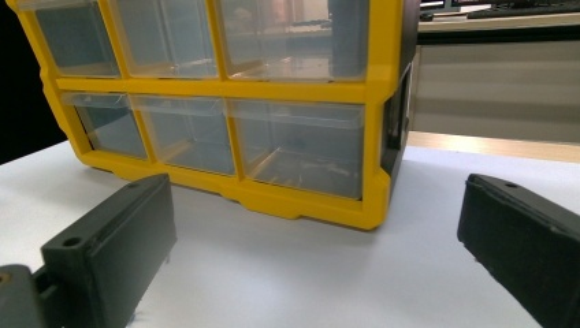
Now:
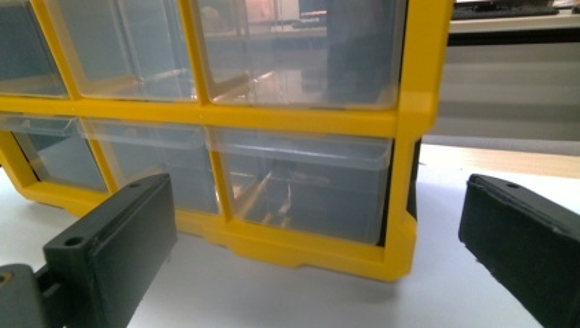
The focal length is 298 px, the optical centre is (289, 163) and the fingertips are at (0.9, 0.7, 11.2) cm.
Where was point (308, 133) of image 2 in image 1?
[303, 102]
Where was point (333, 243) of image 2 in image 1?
[324, 198]
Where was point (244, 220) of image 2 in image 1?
[254, 180]
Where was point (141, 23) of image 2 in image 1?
[178, 20]
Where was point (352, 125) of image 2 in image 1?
[334, 93]
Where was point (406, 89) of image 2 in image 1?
[372, 63]
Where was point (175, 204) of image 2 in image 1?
[200, 167]
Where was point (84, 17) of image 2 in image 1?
[135, 14]
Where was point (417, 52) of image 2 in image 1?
[379, 33]
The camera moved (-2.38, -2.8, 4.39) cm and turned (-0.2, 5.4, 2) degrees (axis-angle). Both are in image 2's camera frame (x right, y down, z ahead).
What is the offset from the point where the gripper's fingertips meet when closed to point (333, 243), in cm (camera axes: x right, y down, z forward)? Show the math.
Same point in image 1: (324, 198)
Lens distortion: small
Without the rotation = (324, 198) rotated by (0.2, -5.4, -2) degrees = (297, 196)
Disparity in y = 196 - 243 = -47 px
Pixels from centre = 196 - 163 = 33 px
Depth = (focal length * move down - pixels from centre * move ahead) / disparity = (298 * (-2.8) - 33 * 4.39) / (-47) = (-834.4 - 144.87) / (-47) = -979.27 / (-47) = 20.8 cm
Right of the camera = (x - centre x) * depth / focal length = (333 - 289) * 20.8 / 298 = 3.1 cm
Down from the camera = (y - centre y) * depth / focal length = (243 - 163) * 20.8 / 298 = 5.6 cm
Offset = (right, down, depth) - fingertips = (3.1, 5.6, 20.8) - (0.9, 0.7, 11.2) = (2.2, 4.9, 9.6) cm
Would the fingertips close on that exact spot? no
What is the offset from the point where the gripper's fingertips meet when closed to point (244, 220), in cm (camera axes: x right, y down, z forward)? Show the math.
Same point in image 1: (254, 180)
Lens distortion: small
Without the rotation = (254, 180) rotated by (0.2, -5.4, -2) degrees = (226, 181)
Disparity in y = 181 - 220 = -39 px
Pixels from centre = 181 - 163 = 18 px
Depth = (focal length * move down - pixels from centre * move ahead) / disparity = (298 * (-2.8) - 18 * 4.39) / (-39) = (-834.4 - 79.02) / (-39) = -913.42 / (-39) = 23.4 cm
Right of the camera = (x - centre x) * depth / focal length = (244 - 289) * 23.4 / 298 = -3.5 cm
Down from the camera = (y - centre y) * depth / focal length = (220 - 163) * 23.4 / 298 = 4.5 cm
Offset = (right, down, depth) - fingertips = (-3.5, 4.5, 23.4) - (0.9, 0.7, 11.2) = (-4.4, 3.8, 12.2) cm
Would the fingertips close on that exact spot? no
